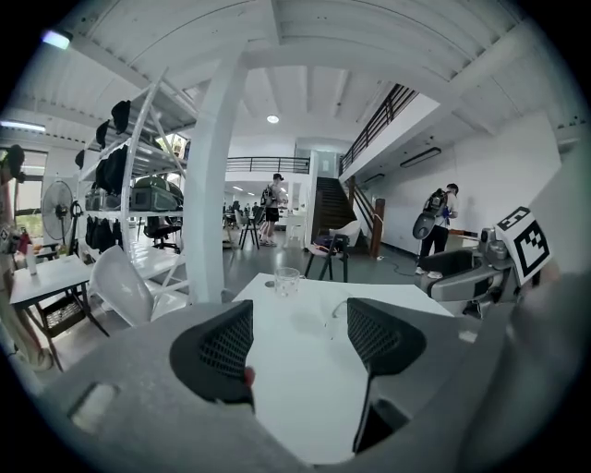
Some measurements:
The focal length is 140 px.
Please compute the straight-line distance between pixel (237, 325) and pixel (226, 261). Report lengths in feet. Roughly is fine.
7 ft
Tell me the distance between the camera and pixel (313, 207). Report lengths in feet. Roughly is fine.
9 ft
Can you tell how far pixel (226, 261) is from the camera? Report lengths in feet. Roughly is fine.
7 ft
Estimate the distance between the camera and pixel (347, 212). Report lengths in feet. Roughly is fine.
14 ft
Depth of pixel (352, 187) from the viewer? Report lengths in feet. Roughly is fine.
14 ft
Camera-to-pixel (322, 337) range? Report lengths in feet. Roughly is fine.
1 ft
Tell which is farther away: pixel (237, 325) or pixel (381, 228).
Pixel (381, 228)
